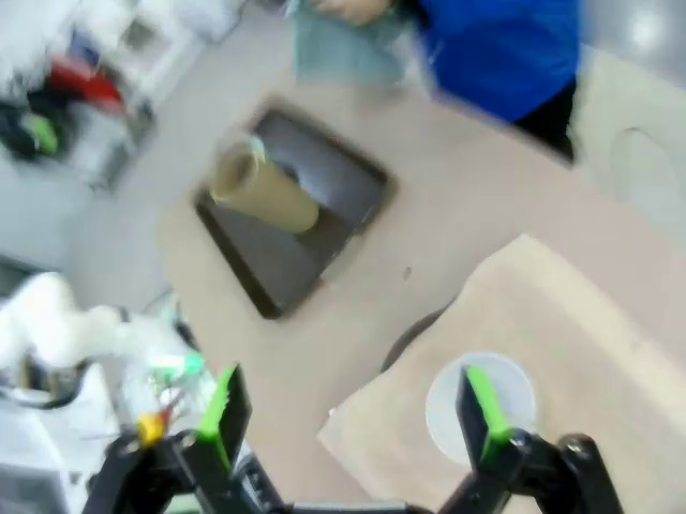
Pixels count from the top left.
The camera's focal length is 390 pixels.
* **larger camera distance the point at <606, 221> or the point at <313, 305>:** The point at <313, 305>
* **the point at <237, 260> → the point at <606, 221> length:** 0.568m
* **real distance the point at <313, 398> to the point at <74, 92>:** 3.925m
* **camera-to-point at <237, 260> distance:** 0.660m
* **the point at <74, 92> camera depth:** 2.813m
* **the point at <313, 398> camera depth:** 0.516m
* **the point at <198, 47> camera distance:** 3.341m
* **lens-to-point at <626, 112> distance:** 1.176m
